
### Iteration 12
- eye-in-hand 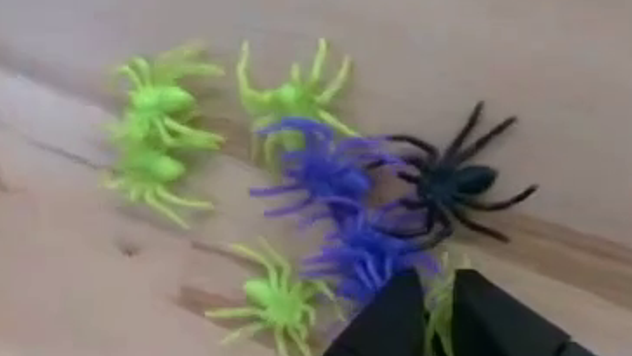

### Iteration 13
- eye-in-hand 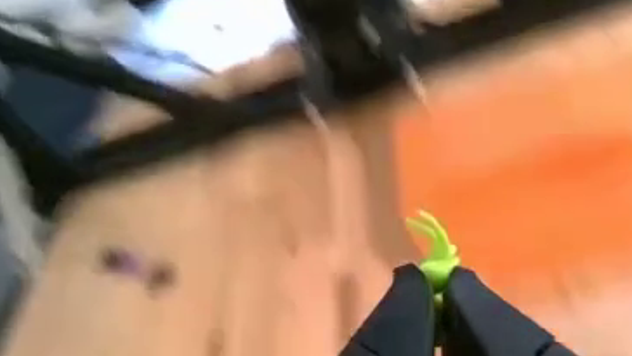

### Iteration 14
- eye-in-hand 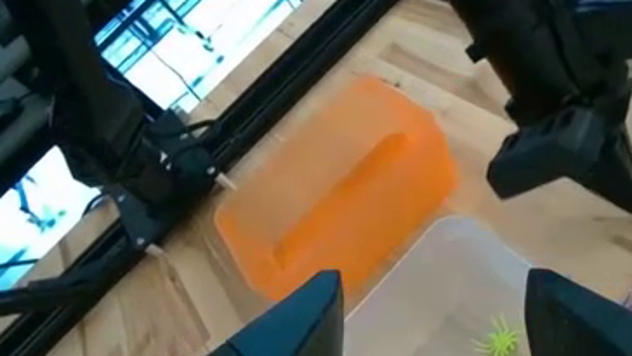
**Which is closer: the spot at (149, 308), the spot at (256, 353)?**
spot at (256, 353)

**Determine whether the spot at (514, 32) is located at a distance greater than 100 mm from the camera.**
Yes

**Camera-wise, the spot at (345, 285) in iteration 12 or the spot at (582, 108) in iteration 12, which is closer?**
spot at (582, 108) in iteration 12

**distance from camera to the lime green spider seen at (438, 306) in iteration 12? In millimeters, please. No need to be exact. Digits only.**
117

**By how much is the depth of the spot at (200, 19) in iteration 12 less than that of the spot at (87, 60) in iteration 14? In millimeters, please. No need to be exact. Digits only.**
358

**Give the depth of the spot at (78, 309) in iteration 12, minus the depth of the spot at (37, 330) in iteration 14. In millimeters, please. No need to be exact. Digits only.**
-497

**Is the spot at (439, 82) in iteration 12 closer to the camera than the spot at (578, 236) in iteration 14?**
Yes

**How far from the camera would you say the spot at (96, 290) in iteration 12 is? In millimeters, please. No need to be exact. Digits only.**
162

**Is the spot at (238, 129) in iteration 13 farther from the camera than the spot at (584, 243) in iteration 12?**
Yes

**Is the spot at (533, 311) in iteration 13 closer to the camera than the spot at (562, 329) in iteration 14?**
No

